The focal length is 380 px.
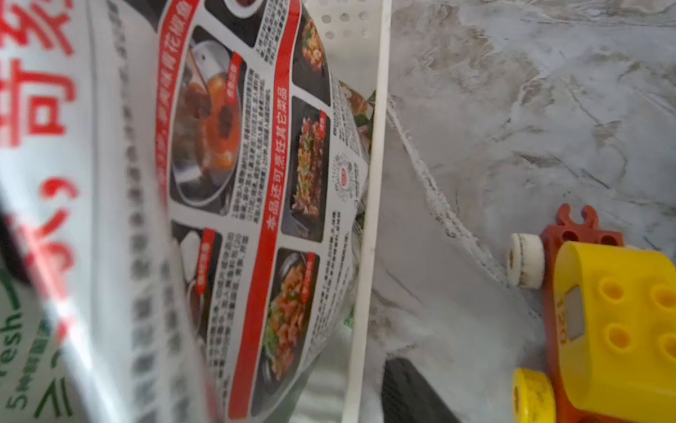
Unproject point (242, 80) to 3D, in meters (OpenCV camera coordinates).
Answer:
(-0.027, -0.034, 0.100)

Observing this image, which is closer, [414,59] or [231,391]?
[231,391]

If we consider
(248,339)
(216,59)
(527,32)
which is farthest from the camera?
(527,32)

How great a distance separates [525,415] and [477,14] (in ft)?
0.864

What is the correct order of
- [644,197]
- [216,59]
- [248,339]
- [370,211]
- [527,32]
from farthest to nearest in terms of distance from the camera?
[527,32] → [644,197] → [370,211] → [248,339] → [216,59]

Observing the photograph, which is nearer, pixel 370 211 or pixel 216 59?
pixel 216 59

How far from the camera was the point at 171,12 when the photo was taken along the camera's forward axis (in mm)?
73

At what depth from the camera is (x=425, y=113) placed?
0.939 feet

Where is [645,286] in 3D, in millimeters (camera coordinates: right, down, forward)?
(116, 25, 166)

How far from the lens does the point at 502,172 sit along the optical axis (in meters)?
0.261

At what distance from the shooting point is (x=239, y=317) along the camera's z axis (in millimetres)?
106

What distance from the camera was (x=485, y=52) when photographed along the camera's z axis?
0.296 m

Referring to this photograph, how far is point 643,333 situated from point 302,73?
0.153 meters

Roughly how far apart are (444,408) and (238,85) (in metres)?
0.084

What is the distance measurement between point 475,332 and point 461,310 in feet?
0.039

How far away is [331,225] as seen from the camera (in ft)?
0.473

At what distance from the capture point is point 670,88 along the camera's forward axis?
10.37 inches

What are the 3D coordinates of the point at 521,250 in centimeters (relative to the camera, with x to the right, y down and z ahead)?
(9.4, 1.7, 21.8)

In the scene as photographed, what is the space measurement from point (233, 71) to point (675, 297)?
17.5cm

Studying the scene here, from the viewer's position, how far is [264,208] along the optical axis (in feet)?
0.362

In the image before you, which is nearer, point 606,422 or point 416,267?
point 606,422

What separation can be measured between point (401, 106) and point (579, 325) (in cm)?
17.3

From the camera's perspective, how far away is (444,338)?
0.233 metres
